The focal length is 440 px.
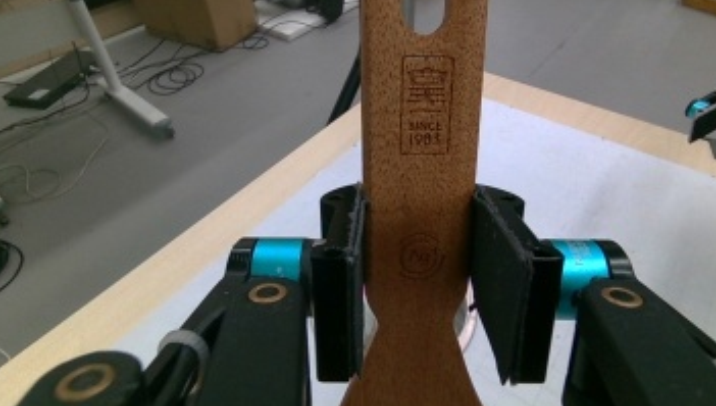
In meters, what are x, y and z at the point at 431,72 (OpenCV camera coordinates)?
(0.015, -0.026, 0.088)

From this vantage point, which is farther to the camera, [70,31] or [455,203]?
[70,31]

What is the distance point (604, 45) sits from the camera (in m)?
2.09

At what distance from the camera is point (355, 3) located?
248.0cm

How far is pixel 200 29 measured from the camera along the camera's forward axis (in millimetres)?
2118

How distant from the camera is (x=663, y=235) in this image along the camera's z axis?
1.452ft

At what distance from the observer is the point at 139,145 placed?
1.64 metres

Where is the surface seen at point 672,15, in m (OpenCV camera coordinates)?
(1.705, -1.020, 2.314)

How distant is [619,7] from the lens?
2409 millimetres

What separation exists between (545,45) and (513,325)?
93.12 inches

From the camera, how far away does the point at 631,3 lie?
2.45 meters

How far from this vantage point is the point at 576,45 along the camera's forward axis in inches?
82.86

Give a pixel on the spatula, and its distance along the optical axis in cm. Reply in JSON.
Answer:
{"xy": [417, 162], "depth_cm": 9.3}

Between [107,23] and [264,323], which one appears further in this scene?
[107,23]

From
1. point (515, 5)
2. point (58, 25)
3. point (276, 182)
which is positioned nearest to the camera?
point (276, 182)

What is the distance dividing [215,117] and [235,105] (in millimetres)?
106

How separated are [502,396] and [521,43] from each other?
2.15 meters

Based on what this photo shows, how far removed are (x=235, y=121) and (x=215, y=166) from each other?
0.27 meters
